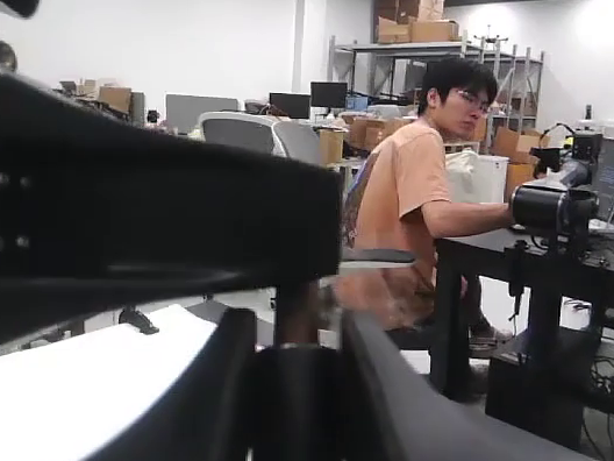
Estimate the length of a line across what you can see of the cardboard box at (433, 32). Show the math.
Physical size: about 43.0 cm
Opposite edges: (411, 32), (458, 32)
Size in the image = 458 - 411 = 47 px
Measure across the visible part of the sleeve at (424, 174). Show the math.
Physical size: about 12.7 cm
Opposite edges: (396, 177), (445, 172)
Size in the image = sqrt((445 - 396)^2 + (177 - 172)^2) = 49 px
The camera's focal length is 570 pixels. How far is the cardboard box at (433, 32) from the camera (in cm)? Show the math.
Distance = focal length * physical size / size in the image = 570 * 43.0 / 47 = 521.5 cm
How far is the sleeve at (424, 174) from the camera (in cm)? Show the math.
Distance = focal length * physical size / size in the image = 570 * 12.7 / 49 = 147.7 cm
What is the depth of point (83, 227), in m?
0.115
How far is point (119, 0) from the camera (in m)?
4.128
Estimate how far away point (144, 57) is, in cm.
429.2
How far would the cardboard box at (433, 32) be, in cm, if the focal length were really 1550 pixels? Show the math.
Distance = focal length * physical size / size in the image = 1550 * 43.0 / 47 = 1418.1 cm
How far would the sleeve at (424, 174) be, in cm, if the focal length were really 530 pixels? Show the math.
Distance = focal length * physical size / size in the image = 530 * 12.7 / 49 = 137.4 cm
